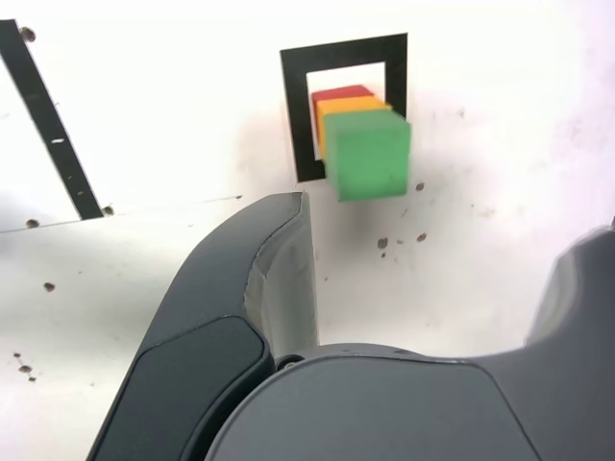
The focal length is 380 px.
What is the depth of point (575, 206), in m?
0.38
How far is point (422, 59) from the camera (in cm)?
29.0
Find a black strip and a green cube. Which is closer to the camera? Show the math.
Black strip: at (20, 64), depth ≈ 25.9 cm
Green cube: at (368, 141), depth ≈ 18.6 cm
Depths: 18.6 < 25.9
Answer: green cube
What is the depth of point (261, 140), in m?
0.31
